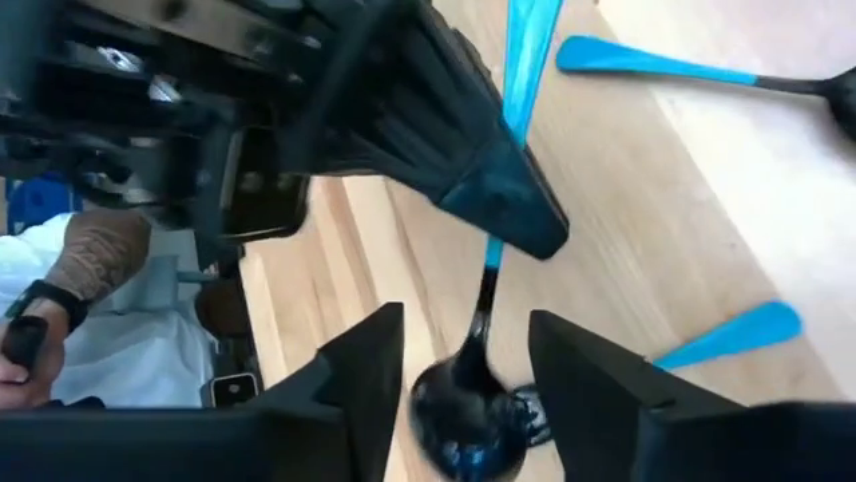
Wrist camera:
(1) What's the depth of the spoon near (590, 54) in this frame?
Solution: Depth: 25.6 centimeters.
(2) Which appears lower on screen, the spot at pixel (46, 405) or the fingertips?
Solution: In the image, the spot at pixel (46, 405) appears lower than the fingertips.
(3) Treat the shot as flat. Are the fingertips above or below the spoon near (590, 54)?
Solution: In the shot, the fingertips are below the spoon near (590, 54).
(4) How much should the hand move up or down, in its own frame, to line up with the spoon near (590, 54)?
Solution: Go 7.1 centimeters up.
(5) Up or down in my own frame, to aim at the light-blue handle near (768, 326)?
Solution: Move down in the image.
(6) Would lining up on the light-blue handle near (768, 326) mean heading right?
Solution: Yep.
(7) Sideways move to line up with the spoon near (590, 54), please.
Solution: 8.4 centimeters right, roughly.
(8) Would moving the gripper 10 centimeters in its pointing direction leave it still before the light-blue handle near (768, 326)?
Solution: Nope.
